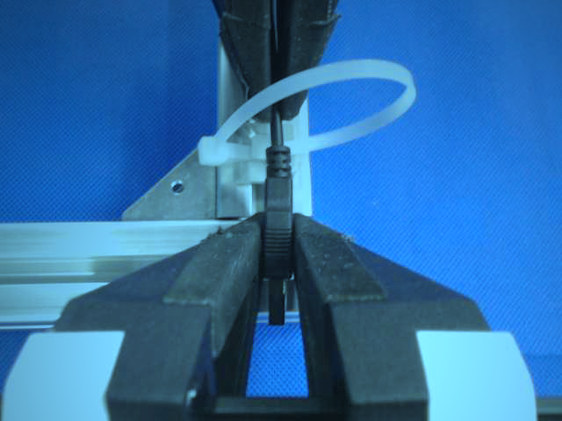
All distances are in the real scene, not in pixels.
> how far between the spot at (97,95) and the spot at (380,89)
10.5 centimetres.
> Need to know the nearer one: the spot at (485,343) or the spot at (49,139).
The spot at (485,343).
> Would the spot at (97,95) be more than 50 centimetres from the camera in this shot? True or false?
False.
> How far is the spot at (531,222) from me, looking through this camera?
19.7 centimetres.
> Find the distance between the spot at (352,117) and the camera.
20.6 centimetres.
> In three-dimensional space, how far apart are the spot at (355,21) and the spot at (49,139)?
12.3 centimetres.
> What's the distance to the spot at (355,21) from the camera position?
21.8 centimetres.
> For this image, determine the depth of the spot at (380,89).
21.0 centimetres.
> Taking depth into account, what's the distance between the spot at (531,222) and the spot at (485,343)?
14.5 centimetres.
